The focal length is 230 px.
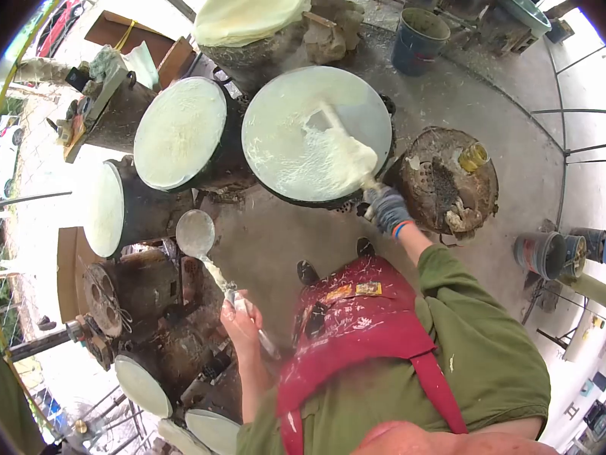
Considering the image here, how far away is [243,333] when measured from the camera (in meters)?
0.36

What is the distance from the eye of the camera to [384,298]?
0.50m

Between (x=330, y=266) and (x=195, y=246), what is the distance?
1.09 m

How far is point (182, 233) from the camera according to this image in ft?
1.38

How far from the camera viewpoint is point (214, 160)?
2.023ft

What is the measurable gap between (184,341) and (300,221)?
972 mm

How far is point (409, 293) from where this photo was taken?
1.688ft

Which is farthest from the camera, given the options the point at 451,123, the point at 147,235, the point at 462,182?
the point at 451,123

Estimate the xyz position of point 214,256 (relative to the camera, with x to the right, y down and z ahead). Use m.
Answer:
(-0.582, 0.185, 1.454)

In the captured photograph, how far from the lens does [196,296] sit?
4.892ft

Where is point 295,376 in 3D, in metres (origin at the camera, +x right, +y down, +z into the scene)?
(-0.012, 0.209, 0.281)

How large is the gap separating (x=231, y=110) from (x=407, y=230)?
0.57m

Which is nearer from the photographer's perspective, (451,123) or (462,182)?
(462,182)

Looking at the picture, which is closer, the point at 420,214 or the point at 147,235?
the point at 420,214

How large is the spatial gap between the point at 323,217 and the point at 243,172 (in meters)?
0.65

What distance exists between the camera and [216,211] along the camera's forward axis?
141.3 cm

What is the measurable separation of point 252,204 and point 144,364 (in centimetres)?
108.0

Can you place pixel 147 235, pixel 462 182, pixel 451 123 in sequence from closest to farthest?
pixel 462 182, pixel 147 235, pixel 451 123

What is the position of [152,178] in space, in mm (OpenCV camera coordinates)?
(-476, -164, 616)

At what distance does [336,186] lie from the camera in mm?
562

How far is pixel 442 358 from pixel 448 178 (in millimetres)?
604

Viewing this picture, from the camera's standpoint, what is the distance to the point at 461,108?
124.9 cm
